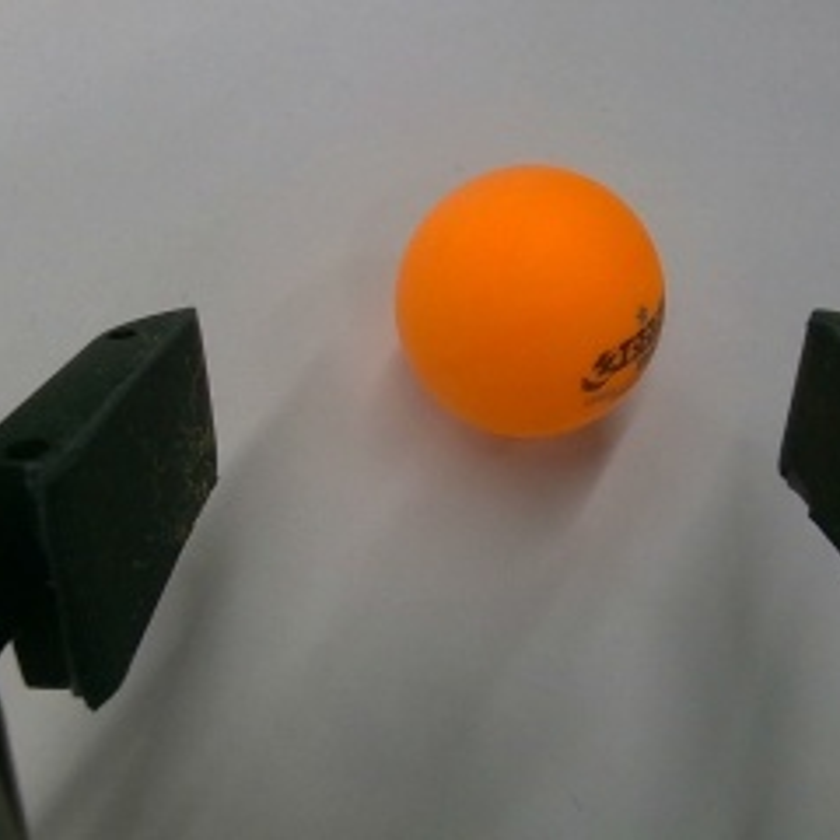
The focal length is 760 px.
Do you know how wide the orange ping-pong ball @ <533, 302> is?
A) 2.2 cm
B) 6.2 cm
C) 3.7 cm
C) 3.7 cm
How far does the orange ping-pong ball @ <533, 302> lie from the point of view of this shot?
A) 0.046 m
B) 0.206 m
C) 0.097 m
C) 0.097 m
